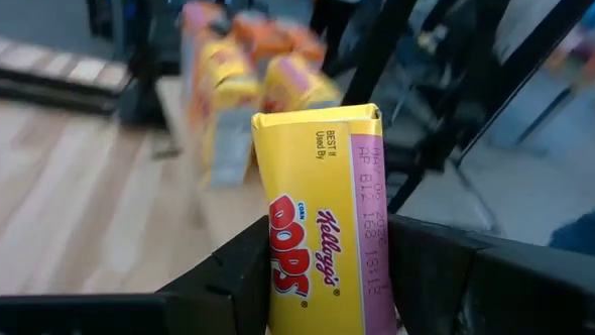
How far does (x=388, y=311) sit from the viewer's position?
90mm

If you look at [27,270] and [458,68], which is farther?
[458,68]

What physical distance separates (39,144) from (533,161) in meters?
3.58

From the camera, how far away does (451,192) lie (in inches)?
86.31

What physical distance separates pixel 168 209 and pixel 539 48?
259.4cm

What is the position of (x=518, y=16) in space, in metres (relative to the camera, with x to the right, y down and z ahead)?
(1.437, -0.979, 2.124)

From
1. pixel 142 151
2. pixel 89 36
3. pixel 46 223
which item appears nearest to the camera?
pixel 46 223

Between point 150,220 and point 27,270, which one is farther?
point 150,220

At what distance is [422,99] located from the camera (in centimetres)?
272.0

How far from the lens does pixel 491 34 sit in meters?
2.22

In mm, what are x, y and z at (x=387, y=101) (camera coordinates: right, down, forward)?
(743, -543, 2702)

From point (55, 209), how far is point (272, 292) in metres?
0.47

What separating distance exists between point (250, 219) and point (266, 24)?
223 mm

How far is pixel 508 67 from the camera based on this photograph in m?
2.29

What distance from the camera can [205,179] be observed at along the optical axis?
0.34 m

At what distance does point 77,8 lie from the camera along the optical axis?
7.570 feet

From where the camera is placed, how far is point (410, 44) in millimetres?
2490
